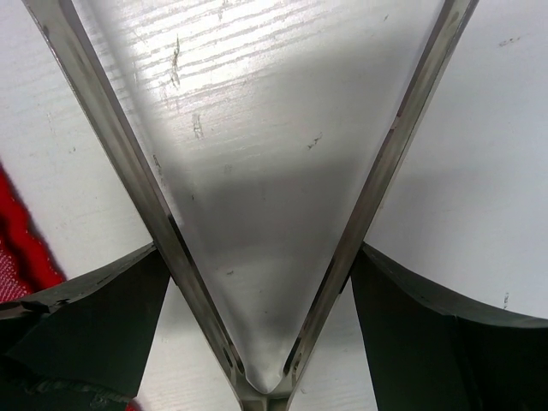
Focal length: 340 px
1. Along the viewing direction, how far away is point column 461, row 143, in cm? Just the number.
13.1
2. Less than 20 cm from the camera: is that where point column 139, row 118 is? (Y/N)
Y
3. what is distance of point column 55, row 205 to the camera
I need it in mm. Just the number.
144
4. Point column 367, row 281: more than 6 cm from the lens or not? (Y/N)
Y
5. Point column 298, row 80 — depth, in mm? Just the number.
123
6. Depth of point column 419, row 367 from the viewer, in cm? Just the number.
8.0
